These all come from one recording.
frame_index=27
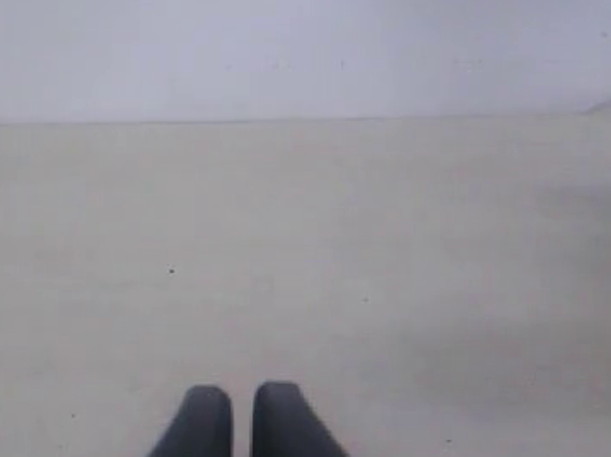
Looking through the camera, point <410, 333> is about 44.5 cm away.
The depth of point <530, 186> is 60.1 cm.
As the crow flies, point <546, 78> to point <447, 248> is 25.3 cm.
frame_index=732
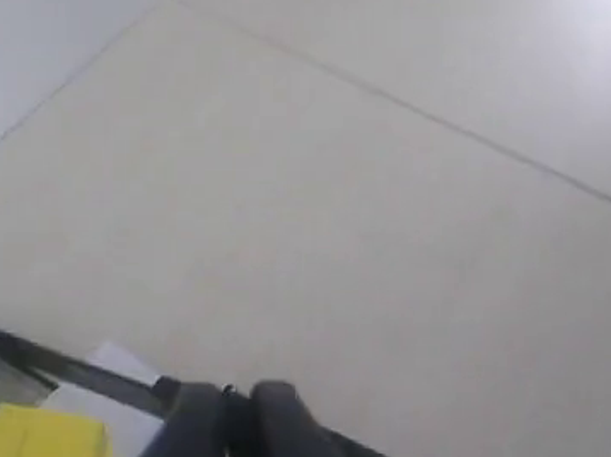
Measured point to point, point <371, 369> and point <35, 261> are 27.1 cm apart.
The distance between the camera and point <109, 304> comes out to 62.0 cm.
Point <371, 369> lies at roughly 59.3 cm from the camera.
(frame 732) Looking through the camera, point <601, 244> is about 66.5 cm away.
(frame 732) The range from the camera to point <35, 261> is 64.1 cm.
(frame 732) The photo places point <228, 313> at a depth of 61.8 cm.
